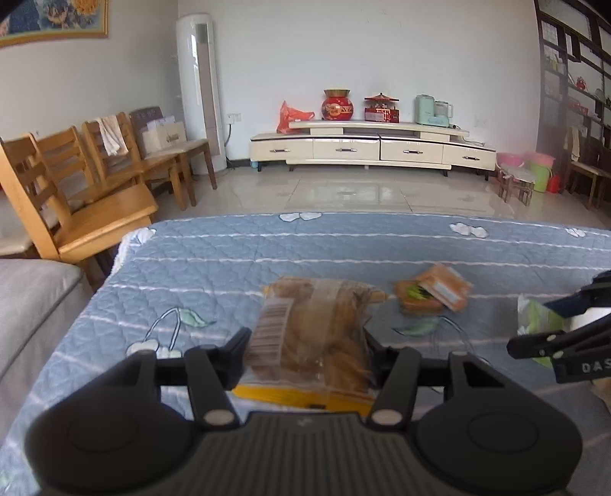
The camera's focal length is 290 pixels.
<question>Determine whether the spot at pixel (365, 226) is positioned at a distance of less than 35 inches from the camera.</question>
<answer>Yes</answer>
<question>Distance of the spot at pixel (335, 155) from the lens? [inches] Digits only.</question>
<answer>85.9</answer>
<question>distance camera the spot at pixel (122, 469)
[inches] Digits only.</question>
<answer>1.5</answer>
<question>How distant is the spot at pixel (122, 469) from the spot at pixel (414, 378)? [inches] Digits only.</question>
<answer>3.2</answer>
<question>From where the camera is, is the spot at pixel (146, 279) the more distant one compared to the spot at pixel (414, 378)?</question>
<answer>Yes</answer>
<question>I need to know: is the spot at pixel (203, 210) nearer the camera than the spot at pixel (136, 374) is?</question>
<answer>No</answer>
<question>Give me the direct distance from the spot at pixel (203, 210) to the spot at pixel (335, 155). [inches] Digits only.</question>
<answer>44.8</answer>
